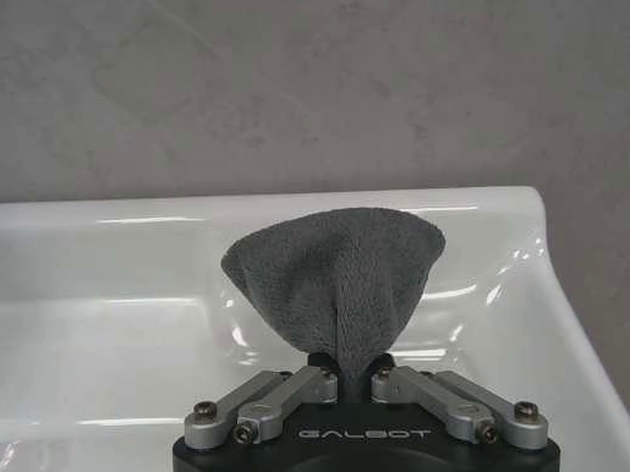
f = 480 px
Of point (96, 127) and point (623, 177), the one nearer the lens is point (96, 127).
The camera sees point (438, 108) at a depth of 29 cm.
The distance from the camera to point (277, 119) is 29 cm.
